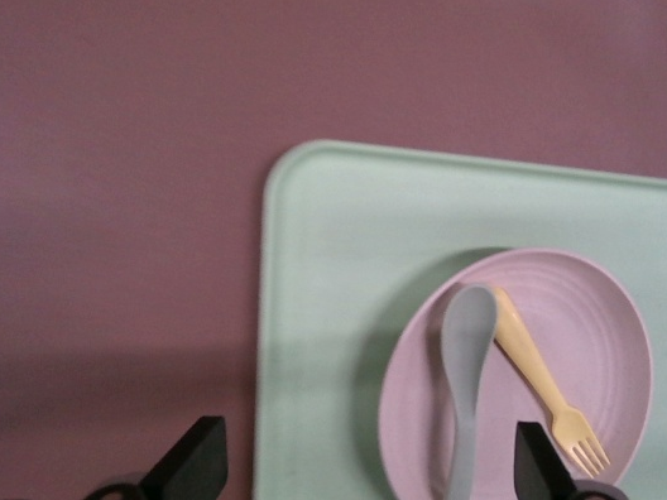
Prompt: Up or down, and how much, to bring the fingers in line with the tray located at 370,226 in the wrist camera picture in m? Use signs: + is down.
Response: -0.072

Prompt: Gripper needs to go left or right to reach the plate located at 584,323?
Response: right

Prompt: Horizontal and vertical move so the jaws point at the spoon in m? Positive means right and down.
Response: [0.051, -0.022]

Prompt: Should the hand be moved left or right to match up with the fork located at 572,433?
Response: right

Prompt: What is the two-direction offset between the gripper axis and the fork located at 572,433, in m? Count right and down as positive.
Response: [0.124, 0.066]

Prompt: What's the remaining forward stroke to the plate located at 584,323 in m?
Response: 0.164

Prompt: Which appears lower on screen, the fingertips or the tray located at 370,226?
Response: the fingertips

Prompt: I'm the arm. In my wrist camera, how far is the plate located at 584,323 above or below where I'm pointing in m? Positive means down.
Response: -0.007

